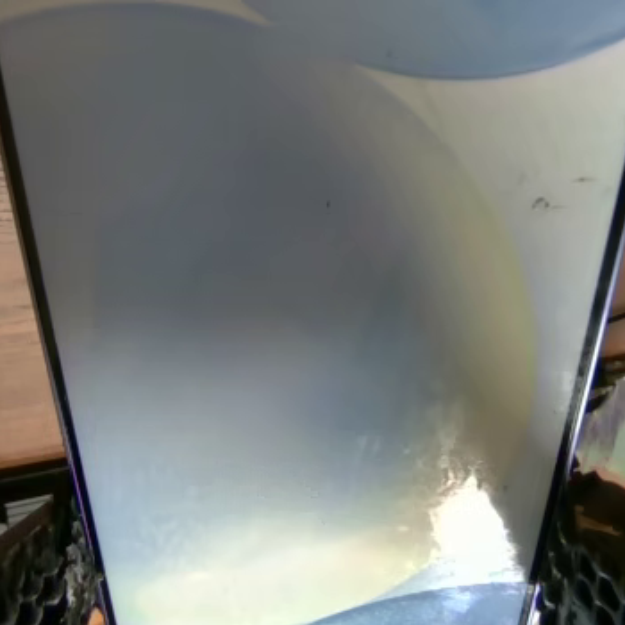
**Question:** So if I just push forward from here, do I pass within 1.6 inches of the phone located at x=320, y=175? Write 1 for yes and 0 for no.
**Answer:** 0

